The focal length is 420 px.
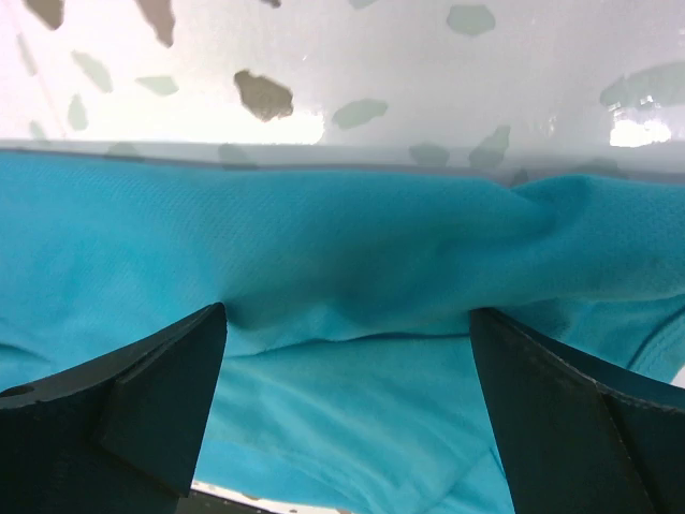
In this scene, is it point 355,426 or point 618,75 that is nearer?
point 618,75

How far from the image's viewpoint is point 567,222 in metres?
0.114

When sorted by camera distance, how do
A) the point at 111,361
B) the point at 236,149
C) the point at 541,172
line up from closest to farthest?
the point at 111,361, the point at 541,172, the point at 236,149

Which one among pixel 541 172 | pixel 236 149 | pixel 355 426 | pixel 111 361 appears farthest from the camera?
pixel 355 426

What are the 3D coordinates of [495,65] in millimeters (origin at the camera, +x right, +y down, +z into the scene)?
(39, -48, 106)

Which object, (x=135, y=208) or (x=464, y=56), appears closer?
(x=464, y=56)

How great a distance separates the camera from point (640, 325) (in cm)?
12.8

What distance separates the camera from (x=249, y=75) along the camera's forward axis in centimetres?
12.6

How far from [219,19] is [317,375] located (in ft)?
0.414

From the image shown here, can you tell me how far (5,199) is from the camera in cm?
17.3

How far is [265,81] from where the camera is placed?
126 millimetres

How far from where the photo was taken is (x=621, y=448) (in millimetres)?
65

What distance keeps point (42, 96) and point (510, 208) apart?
0.538 feet

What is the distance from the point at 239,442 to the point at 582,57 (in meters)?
0.216

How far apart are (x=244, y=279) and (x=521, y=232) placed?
92mm

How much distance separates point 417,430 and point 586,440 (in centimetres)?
10.9

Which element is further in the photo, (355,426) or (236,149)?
(355,426)

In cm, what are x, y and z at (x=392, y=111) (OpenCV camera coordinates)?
(1.4, -4.1, 12.0)

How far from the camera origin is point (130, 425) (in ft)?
0.280

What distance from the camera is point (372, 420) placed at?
0.177m

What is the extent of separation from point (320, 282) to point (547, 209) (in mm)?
73

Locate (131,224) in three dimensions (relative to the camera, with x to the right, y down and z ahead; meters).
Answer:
(-0.078, -0.012, 0.158)

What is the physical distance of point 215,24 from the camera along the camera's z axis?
121mm
